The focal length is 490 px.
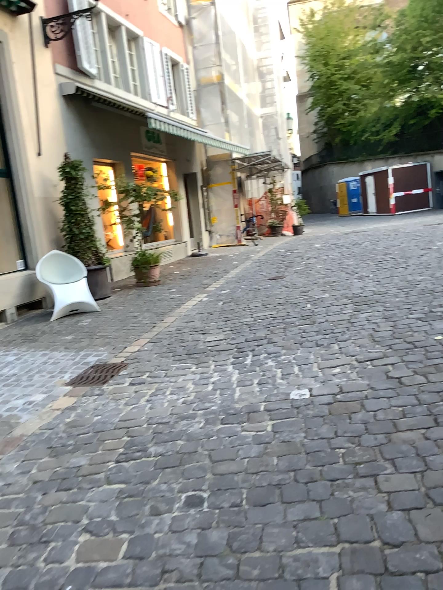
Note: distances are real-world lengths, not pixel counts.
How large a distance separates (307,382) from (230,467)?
108 centimetres

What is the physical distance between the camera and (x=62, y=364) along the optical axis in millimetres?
4613

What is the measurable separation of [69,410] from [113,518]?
1.52m

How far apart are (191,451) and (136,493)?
402mm

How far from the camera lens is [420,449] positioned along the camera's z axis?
2.27 m

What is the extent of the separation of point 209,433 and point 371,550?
1.26 meters

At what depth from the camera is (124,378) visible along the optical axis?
13.6ft

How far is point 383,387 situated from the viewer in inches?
118

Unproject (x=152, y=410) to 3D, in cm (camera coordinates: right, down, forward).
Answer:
(-46, 83, 334)

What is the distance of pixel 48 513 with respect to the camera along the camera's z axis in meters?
2.34

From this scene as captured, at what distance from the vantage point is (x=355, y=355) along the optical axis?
3668 mm

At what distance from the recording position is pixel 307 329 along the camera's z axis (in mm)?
4578

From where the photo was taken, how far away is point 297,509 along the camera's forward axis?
203 cm

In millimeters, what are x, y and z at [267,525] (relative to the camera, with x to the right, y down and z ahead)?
(190, 956, 1975)

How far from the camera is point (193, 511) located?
215 centimetres

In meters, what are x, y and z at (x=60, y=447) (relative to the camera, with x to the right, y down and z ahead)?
(-0.99, 0.98, 3.03)

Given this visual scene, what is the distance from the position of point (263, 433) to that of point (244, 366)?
122 centimetres
